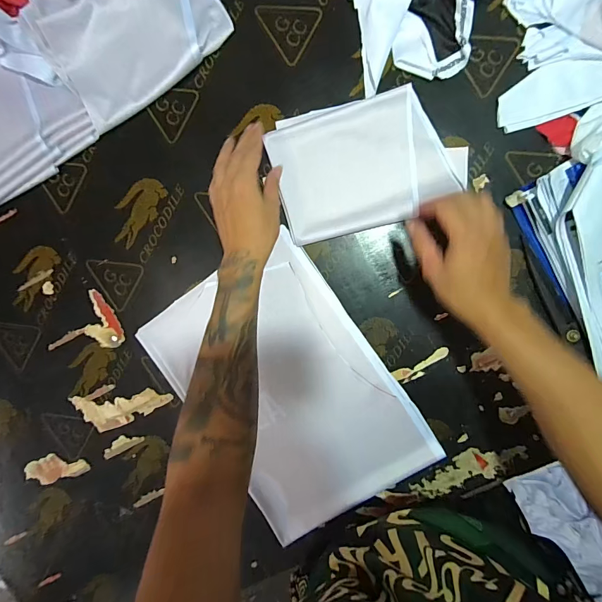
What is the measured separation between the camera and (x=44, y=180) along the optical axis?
1.732 feet

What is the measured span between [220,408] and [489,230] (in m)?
0.326

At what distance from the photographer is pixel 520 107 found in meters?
0.464

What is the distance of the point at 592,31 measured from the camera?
424mm

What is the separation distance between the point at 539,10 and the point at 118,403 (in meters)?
0.792

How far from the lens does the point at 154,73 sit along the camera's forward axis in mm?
500

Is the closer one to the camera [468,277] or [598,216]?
[468,277]

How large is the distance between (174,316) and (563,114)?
23.23 inches

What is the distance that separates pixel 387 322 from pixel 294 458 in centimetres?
25.4

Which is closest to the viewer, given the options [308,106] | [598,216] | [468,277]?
[468,277]

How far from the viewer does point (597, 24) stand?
41.7cm

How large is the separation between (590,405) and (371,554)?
245mm

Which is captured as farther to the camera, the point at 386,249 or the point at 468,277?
the point at 386,249

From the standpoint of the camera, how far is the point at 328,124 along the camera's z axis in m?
0.492

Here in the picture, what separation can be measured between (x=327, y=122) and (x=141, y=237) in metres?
0.316

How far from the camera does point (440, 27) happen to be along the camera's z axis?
45.9 centimetres

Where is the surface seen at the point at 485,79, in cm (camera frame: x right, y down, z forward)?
(24.2, -29.0, 46.9)

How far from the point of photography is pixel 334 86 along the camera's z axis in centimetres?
49.1

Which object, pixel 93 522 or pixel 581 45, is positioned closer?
pixel 581 45

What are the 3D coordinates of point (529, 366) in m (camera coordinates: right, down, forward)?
(0.223, 0.064, 0.349)

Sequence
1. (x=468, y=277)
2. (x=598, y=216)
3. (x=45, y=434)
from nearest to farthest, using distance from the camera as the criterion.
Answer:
(x=468, y=277), (x=598, y=216), (x=45, y=434)

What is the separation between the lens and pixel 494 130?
0.474 m

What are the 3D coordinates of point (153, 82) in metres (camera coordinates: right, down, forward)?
(-0.208, -0.307, 0.504)
